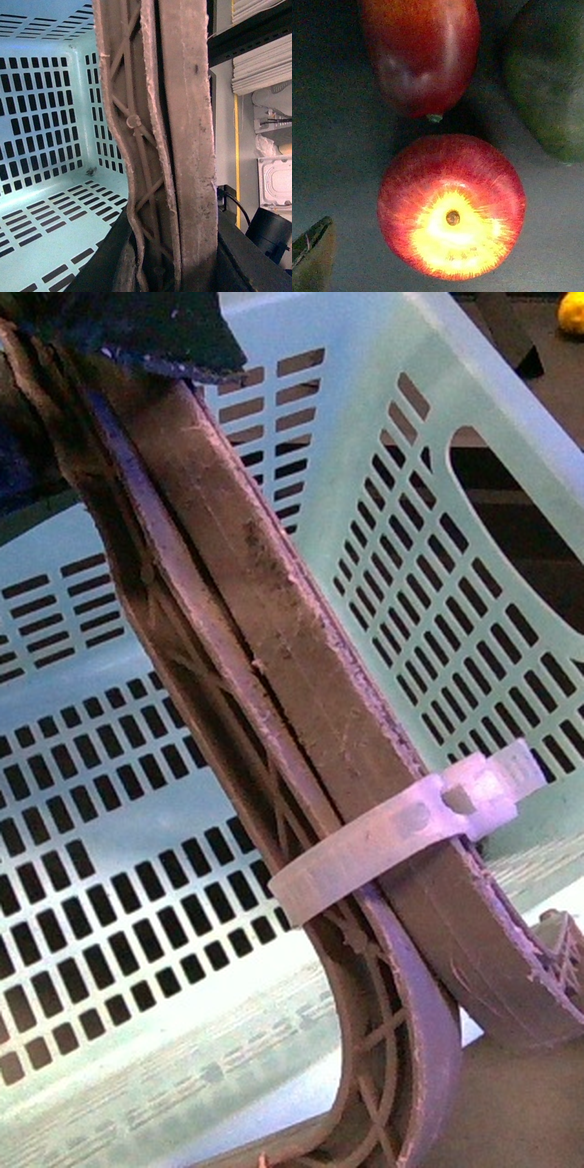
how far apart the long red fruit @ (419, 28) and the green fruit @ (560, 70)

Around 7.2 cm.

For the log: distance between pixel (521, 22) and the apple @ (452, 216)?

Around 10.9 cm.

How much distance separates the camera from the apple @ (452, 216)?

Around 15.0 cm.

Which is farther out, pixel (481, 123) or the green fruit @ (560, 70)?

Pixel (481, 123).

